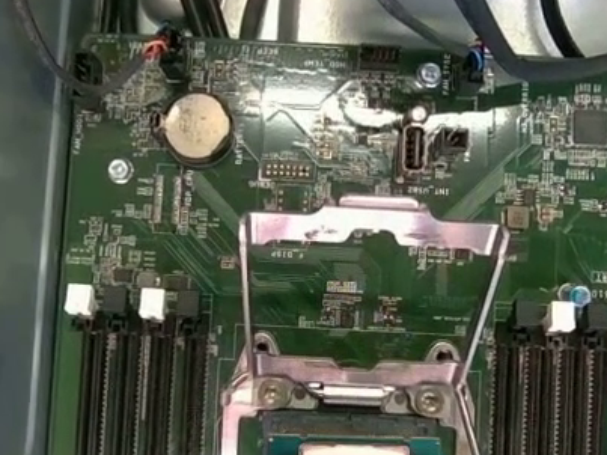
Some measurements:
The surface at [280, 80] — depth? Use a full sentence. The photo places the surface at [280, 80] at a depth of 0.191 meters.
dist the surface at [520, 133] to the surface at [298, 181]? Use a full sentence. The straight-line distance between the surface at [520, 133] and the surface at [298, 181] is 0.071 meters.
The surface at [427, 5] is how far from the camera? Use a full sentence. Looking through the camera, the surface at [427, 5] is about 0.208 meters away.
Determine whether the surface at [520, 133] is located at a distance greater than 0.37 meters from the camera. No
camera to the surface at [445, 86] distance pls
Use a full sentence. From the lens, the surface at [445, 86] is about 0.190 meters away.
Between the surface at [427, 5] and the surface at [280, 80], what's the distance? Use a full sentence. From the surface at [427, 5] to the surface at [280, 80] it is 0.060 meters.
